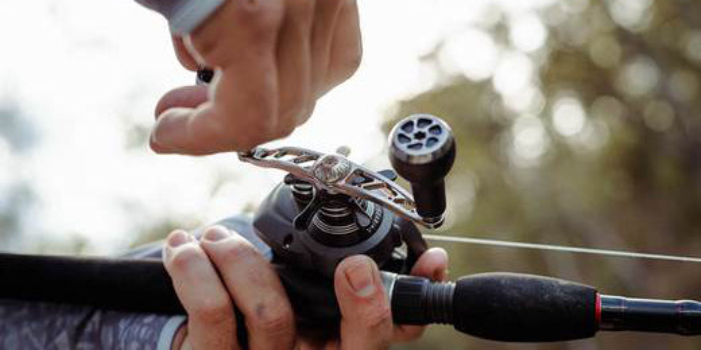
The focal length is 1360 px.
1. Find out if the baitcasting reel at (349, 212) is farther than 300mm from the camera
yes
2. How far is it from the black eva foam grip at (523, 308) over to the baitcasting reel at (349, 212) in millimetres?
85mm
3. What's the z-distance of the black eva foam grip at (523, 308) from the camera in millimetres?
570mm
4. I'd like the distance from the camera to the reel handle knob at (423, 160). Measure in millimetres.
508mm
